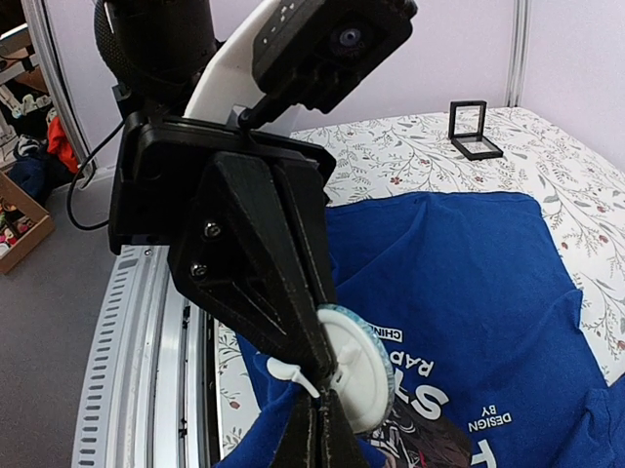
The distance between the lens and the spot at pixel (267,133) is 14.3 centimetres.
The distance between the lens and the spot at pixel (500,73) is 67.4 centimetres.
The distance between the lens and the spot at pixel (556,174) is 43.9 centimetres.
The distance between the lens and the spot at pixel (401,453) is 18.5 centimetres.
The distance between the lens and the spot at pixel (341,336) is 9.3 centimetres.
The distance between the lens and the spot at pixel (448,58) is 63.3 centimetres.
